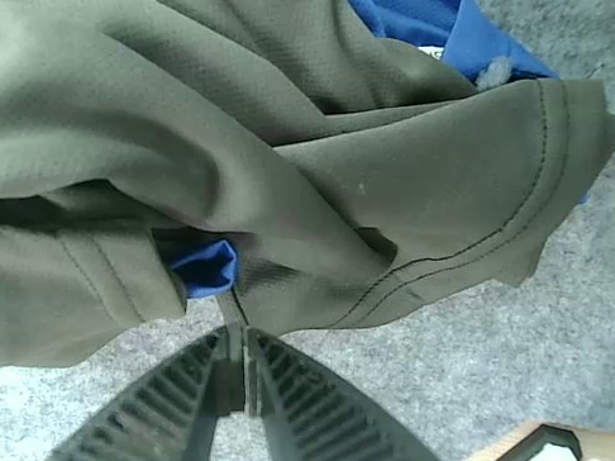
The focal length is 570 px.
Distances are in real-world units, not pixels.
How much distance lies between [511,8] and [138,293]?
0.511ft

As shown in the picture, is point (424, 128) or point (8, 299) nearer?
point (8, 299)

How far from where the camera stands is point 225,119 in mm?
132

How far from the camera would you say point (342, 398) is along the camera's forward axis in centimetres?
10.5

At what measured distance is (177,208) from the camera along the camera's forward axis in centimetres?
13.8

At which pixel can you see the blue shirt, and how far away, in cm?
[404,4], 19.8 cm

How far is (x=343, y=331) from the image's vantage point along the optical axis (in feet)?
0.773

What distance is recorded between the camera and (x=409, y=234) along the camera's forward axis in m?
0.182

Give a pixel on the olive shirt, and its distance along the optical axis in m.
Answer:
(190, 105), 0.127 m

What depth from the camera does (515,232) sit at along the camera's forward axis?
0.176 metres

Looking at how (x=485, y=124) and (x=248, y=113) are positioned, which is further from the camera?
(x=485, y=124)

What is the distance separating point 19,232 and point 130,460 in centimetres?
5.9

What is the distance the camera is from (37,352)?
0.151m

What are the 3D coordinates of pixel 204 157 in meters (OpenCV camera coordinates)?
(-0.024, -0.017, 0.134)

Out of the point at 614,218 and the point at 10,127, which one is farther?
the point at 614,218

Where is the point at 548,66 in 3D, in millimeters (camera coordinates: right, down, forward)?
(83, -56, 205)

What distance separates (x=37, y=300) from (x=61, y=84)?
5.3 cm

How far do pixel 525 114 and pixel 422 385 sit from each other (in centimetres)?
12.2

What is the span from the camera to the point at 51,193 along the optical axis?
124mm
